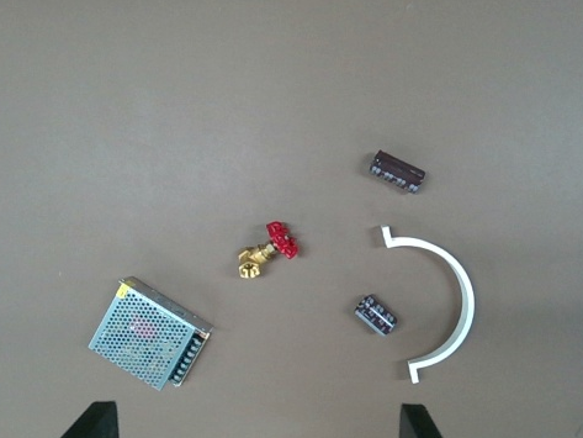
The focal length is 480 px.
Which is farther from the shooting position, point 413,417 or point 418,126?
point 418,126

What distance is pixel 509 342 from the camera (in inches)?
23.29

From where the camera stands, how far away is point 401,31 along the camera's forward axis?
0.59 m

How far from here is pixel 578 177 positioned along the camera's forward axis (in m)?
0.58

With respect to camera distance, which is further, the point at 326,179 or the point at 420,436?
the point at 326,179

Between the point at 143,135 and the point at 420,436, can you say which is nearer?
the point at 420,436

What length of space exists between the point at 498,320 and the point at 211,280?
368 millimetres

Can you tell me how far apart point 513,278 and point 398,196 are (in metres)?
0.17

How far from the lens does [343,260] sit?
0.60m

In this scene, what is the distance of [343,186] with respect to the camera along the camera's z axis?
601 millimetres

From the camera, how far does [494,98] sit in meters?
0.58

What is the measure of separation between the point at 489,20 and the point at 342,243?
12.49 inches

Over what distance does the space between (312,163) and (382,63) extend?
5.76 inches

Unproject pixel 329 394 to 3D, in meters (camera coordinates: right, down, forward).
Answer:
(0.050, 0.229, 0.613)

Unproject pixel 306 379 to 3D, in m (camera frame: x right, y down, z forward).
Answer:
(0.019, 0.210, 0.615)

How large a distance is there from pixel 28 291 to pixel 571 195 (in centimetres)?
71.1

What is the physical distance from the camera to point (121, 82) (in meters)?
0.62

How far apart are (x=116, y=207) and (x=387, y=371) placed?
1.353ft

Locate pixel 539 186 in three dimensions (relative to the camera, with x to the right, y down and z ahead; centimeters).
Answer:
(30.0, -3.9, 58.2)

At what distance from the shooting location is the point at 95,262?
2.072 feet

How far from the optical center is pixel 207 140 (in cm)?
61.2
